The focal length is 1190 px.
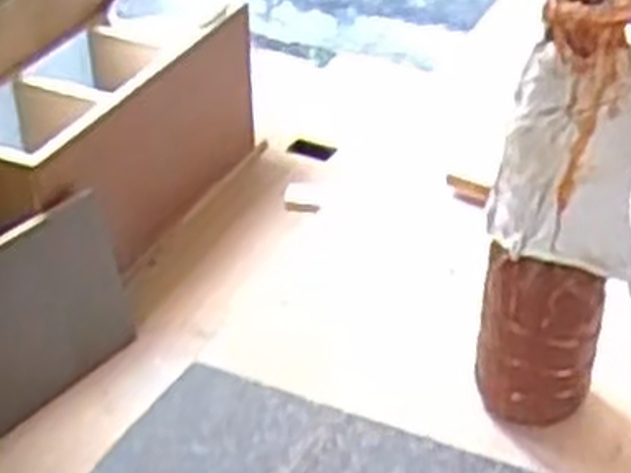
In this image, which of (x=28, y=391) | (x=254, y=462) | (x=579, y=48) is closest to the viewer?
(x=579, y=48)

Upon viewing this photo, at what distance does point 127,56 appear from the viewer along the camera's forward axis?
2.21m

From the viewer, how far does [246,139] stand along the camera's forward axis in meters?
2.38

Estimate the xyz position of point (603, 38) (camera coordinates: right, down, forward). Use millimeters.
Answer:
(166, -114, 689)

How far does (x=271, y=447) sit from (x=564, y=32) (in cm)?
34.7

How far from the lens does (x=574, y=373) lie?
826 mm

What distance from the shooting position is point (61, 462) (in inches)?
67.10

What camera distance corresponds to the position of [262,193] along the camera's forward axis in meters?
2.33

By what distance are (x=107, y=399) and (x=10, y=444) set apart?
0.22m

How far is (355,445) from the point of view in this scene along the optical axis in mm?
835

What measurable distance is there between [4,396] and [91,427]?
5.54 inches

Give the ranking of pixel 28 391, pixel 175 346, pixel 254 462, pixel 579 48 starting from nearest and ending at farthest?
pixel 579 48 → pixel 254 462 → pixel 28 391 → pixel 175 346

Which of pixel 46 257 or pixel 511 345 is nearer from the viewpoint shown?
pixel 511 345

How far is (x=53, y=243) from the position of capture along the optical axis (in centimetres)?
188.7

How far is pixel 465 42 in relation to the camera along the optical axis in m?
2.71

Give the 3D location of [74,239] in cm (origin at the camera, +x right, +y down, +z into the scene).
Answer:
(-39.0, 0.5, 191.4)

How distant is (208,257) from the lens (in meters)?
2.19

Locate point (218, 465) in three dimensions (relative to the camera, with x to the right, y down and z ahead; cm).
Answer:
(-6.7, 15.8, 81.4)

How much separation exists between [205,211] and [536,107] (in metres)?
1.54

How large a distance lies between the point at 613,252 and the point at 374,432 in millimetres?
218

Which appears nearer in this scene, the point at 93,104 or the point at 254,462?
the point at 254,462

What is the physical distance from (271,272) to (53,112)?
1.639 ft
